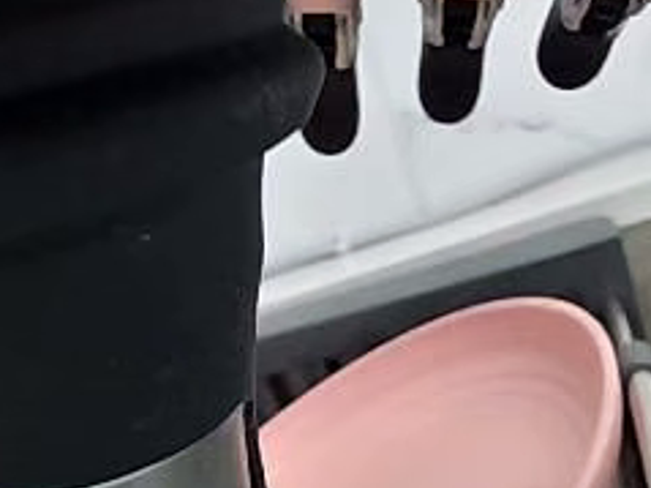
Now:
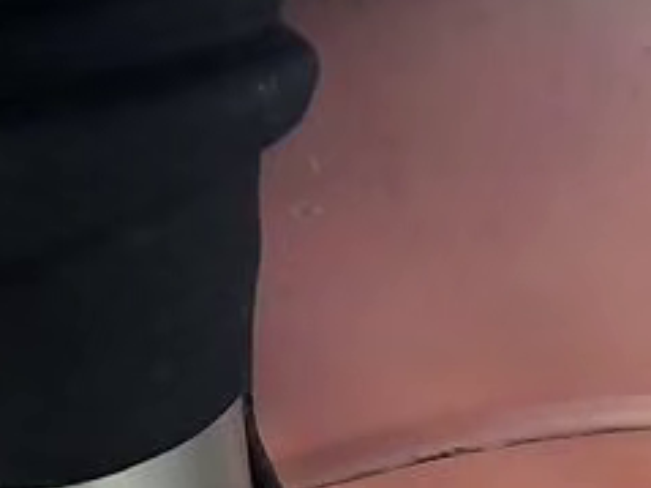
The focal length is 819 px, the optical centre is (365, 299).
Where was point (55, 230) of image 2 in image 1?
on the gripper
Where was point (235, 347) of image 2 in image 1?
on the gripper
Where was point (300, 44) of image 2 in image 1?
on the gripper
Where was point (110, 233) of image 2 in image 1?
on the gripper
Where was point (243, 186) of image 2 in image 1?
on the gripper
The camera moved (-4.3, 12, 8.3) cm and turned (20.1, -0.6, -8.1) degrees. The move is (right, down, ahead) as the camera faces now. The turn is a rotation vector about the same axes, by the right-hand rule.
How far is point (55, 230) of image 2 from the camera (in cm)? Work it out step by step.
In image 1: it moves with the camera, so can't triangulate
Depth by eye ≈ 5.4 cm
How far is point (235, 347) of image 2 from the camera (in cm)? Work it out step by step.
In image 1: it moves with the camera, so can't triangulate
Depth by eye ≈ 6.5 cm
